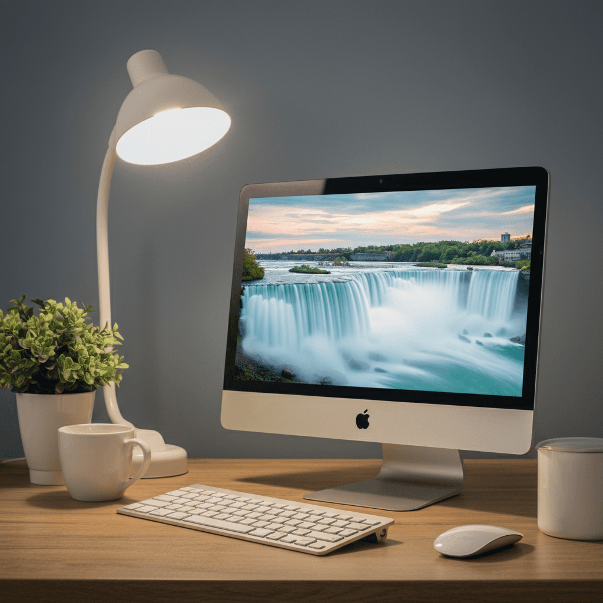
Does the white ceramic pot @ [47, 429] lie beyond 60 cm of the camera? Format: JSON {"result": true}
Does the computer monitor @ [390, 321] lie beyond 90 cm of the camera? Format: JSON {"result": true}
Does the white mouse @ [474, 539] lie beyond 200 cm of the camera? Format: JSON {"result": false}
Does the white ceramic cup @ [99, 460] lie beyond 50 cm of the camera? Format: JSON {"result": true}
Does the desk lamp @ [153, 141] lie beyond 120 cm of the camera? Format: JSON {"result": true}
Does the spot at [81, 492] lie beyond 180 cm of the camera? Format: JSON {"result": false}
